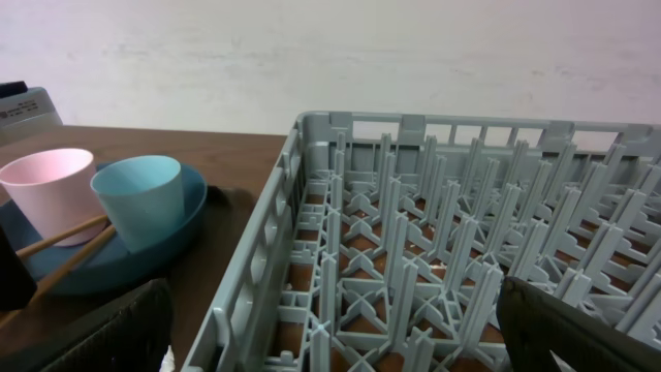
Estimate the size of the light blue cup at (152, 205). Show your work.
Physical size ~ 8.6 cm
Endpoints: (126, 159), (168, 233)
Apparent size = sqrt((168 - 126)**2 + (233 - 159)**2) = 85 px
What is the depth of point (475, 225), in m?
0.283
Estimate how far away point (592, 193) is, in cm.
37.3
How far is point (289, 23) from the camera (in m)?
0.523
